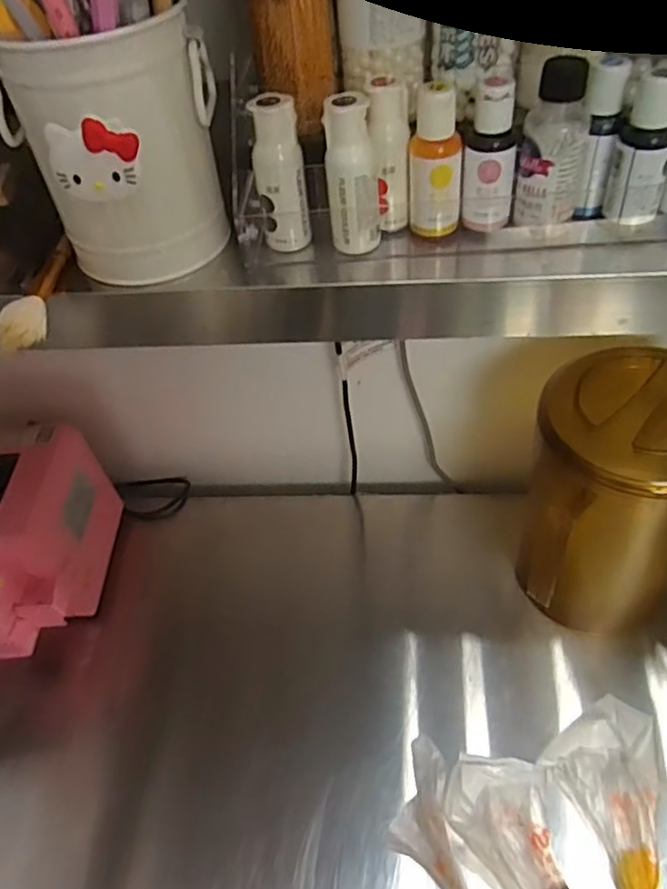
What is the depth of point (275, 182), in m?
0.315
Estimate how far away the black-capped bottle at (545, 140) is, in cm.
30.7
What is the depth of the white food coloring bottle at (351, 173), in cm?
31.5
